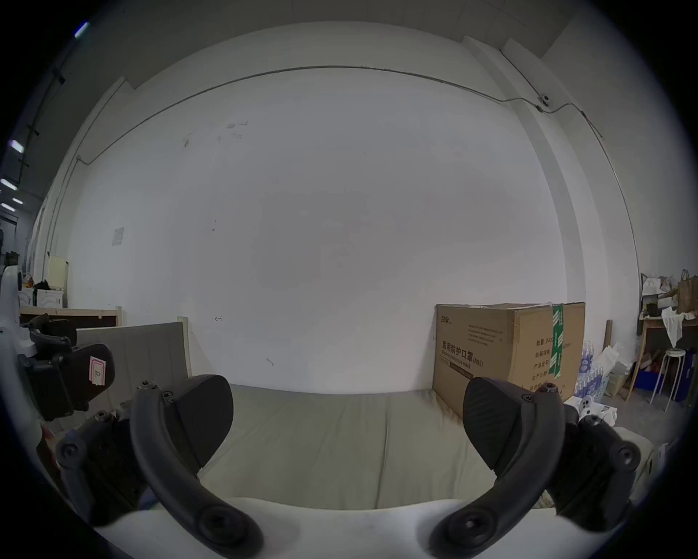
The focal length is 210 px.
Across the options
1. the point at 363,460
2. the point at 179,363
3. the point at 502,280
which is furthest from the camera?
the point at 502,280

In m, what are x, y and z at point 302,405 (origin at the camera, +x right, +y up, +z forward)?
(-0.223, -0.600, 0.857)

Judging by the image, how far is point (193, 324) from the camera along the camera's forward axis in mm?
1033

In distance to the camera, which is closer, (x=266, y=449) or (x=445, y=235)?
(x=266, y=449)

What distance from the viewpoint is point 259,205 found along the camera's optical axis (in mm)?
1113

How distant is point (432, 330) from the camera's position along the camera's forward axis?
1063 mm

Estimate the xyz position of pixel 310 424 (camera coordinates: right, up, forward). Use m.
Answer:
(-0.156, -0.585, 0.696)

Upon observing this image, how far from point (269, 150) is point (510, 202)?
1730 mm

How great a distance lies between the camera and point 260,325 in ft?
3.437

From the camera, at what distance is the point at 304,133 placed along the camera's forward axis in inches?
45.90

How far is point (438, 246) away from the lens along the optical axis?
3.608 ft

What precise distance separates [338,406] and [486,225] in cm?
135.4

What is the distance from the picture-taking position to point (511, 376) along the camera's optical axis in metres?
0.469

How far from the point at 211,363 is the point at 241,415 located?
0.505 metres

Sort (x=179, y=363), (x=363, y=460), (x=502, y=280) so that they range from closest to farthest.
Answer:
(x=363, y=460) < (x=179, y=363) < (x=502, y=280)

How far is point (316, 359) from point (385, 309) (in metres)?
0.453

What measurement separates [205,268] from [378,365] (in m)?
1.163

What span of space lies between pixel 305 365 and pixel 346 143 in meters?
1.367

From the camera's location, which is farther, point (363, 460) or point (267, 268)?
point (267, 268)

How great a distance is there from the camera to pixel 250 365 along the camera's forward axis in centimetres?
102.2

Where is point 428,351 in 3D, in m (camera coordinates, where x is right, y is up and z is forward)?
(0.439, -0.399, 1.052)

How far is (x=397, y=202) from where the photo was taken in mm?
1119
